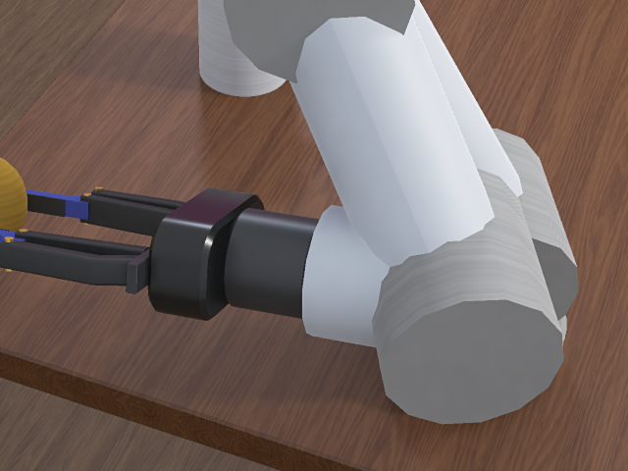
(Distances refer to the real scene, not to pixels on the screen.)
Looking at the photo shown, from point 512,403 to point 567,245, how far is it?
0.136 meters

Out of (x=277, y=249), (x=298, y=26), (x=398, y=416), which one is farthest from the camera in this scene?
(x=398, y=416)

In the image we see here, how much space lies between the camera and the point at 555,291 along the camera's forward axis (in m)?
0.788

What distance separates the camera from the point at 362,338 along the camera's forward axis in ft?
2.260

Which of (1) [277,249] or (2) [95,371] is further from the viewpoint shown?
(2) [95,371]

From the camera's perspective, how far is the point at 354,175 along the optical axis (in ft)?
2.175

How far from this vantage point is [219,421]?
0.833 m

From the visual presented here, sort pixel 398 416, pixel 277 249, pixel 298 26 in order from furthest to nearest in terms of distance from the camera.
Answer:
pixel 398 416 → pixel 277 249 → pixel 298 26

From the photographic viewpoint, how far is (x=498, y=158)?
76.3cm

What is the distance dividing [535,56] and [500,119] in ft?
0.303

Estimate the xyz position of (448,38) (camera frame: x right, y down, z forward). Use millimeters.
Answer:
(111, -163, 1138)

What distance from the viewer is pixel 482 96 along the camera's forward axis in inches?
42.59

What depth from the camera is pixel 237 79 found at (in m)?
1.059

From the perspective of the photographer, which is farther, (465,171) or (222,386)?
(222,386)

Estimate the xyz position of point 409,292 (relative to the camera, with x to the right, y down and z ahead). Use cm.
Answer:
(4.5, 2.7, 64.8)

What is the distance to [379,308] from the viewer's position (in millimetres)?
668

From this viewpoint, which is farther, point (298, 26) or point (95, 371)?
point (95, 371)

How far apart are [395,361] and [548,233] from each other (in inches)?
6.34

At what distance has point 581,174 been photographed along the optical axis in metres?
1.017

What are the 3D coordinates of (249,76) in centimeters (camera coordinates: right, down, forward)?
(-4.9, -12.2, 105.7)

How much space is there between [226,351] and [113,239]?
0.426 feet

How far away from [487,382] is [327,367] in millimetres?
212
